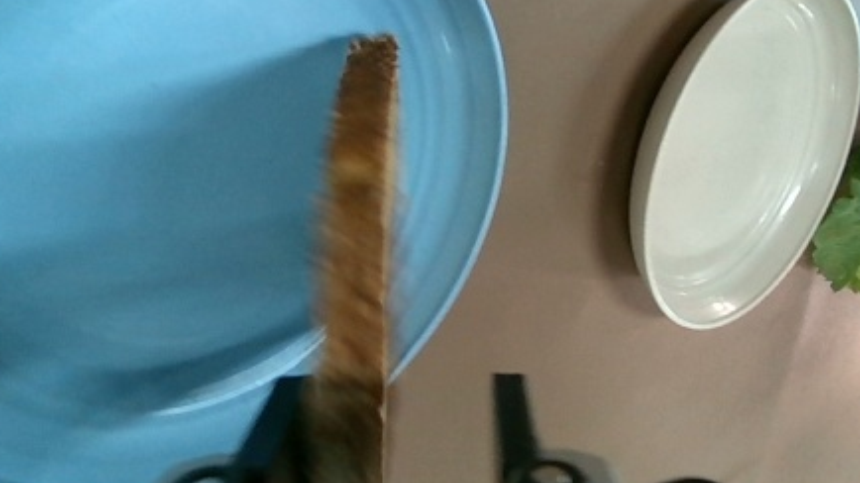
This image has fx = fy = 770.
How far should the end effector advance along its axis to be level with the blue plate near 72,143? 4.8 cm
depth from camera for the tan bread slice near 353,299 14.9 cm
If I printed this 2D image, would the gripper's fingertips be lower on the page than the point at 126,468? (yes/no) no
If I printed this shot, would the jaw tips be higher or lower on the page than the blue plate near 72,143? lower
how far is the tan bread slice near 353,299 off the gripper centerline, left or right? 0.9 cm left
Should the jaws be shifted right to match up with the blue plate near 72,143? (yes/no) no
